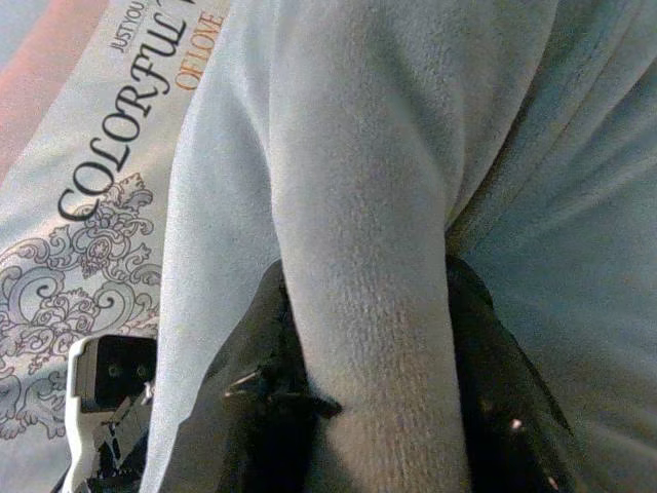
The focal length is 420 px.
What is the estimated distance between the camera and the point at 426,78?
0.068 m

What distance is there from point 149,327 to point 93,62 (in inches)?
17.57

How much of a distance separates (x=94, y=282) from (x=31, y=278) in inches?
3.01

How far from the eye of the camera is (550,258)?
0.323 ft

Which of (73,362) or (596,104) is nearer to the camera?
(596,104)

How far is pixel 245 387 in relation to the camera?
0.058 m

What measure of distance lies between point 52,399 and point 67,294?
0.424ft

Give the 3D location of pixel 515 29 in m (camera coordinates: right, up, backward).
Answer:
(0.034, 0.039, -0.076)

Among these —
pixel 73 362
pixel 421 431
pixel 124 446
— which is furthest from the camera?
pixel 73 362

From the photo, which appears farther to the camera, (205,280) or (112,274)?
(112,274)

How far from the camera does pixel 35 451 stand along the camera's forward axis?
1.560ft

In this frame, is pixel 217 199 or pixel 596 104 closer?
pixel 596 104

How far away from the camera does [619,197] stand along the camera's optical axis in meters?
0.096

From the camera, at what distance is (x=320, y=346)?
6.1 cm

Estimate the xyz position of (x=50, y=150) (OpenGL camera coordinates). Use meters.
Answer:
(-0.407, 0.136, -0.606)

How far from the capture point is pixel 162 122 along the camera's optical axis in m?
0.661

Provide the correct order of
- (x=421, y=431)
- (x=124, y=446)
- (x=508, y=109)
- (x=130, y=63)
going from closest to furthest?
(x=421, y=431) < (x=508, y=109) < (x=124, y=446) < (x=130, y=63)

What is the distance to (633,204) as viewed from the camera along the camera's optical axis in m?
0.094

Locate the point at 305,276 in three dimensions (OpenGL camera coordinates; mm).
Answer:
(-4, -5, -64)

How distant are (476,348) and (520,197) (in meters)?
0.048

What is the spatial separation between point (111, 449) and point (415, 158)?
21.4 cm

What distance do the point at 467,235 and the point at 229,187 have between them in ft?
0.220

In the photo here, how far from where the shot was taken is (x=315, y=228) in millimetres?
64
